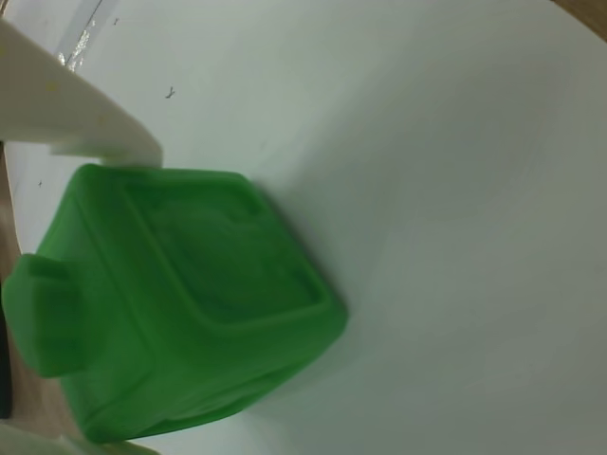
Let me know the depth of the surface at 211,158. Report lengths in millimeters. ~212 millimeters
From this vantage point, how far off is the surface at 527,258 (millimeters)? ~131 millimeters
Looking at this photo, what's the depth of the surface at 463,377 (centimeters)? ~14.1 centimeters
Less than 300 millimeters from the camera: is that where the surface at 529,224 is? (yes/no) yes
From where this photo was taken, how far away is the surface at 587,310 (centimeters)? ~11.7 centimeters
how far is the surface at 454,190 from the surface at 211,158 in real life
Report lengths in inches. ~4.7 inches
